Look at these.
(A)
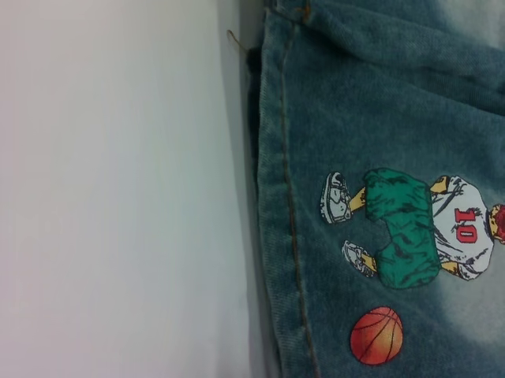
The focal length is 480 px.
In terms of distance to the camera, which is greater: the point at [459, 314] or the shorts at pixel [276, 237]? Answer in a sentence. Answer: The point at [459, 314] is further away.
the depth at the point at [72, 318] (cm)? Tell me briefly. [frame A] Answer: Somewhere near 14.8 cm.
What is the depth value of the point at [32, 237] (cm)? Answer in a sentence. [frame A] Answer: I'd say 14.5 cm.
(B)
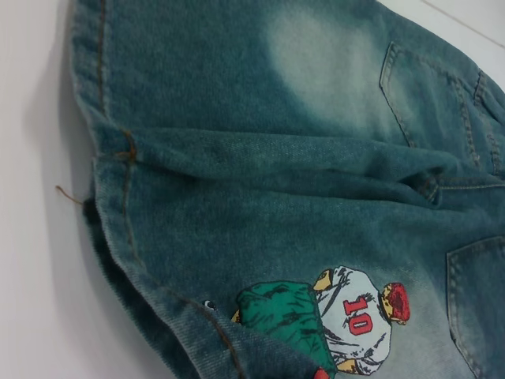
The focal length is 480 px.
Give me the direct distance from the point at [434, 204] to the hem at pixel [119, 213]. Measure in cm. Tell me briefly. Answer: Approximately 21.7 cm.
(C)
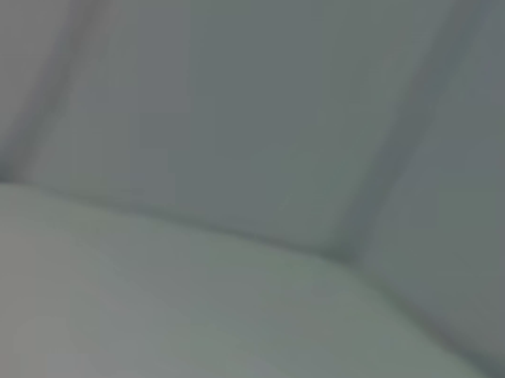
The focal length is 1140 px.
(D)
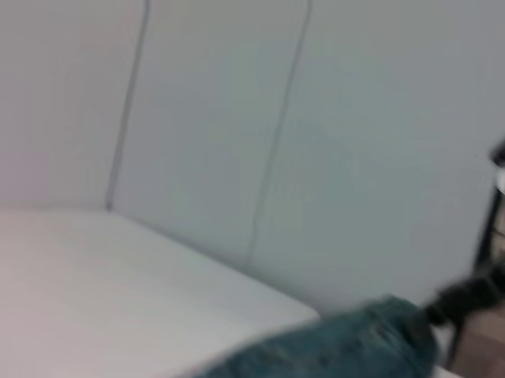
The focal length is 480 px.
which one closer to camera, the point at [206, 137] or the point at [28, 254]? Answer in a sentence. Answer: That would be the point at [28, 254].
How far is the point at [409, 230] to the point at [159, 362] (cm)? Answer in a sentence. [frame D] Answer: It's about 46.1 cm.
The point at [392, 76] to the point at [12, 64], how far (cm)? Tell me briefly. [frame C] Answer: Looks like 30.6 cm.
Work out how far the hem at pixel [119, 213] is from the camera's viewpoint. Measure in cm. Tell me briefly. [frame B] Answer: Close to 19.5 cm.
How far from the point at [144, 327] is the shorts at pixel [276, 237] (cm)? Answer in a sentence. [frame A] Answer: I get 6.4 cm.
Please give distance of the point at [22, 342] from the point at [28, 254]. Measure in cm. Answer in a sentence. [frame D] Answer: The distance is about 26.8 cm.
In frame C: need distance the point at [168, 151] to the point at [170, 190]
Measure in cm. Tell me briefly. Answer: Estimated: 3.4 cm.
